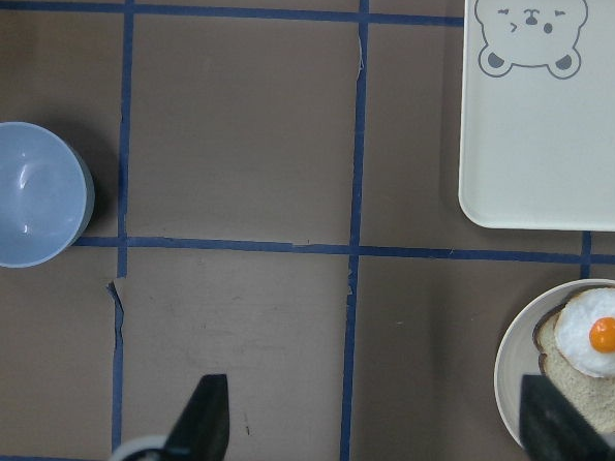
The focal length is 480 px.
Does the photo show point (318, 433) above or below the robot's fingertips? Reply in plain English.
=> In the photo, point (318, 433) is below the robot's fingertips.
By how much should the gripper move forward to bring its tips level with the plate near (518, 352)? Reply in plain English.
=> Roughly 32.2 centimetres ahead of the tips.
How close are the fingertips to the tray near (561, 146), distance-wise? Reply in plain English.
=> Roughly 42.1 centimetres.
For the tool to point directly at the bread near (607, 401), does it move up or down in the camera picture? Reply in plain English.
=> Down.
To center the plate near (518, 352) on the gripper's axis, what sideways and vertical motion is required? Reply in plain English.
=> The gripper should go 17.8 centimetres right and 12.0 centimetres down.
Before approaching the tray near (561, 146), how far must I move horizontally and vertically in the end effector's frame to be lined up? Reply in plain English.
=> To line the gripper up with the tray near (561, 146) in its own frame, it should move 22.3 centimetres right and 9.2 centimetres up.
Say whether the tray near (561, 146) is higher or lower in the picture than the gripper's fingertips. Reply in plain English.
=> The tray near (561, 146) is higher in the picture.
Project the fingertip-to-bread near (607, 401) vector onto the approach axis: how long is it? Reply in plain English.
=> 30.4 centimetres.
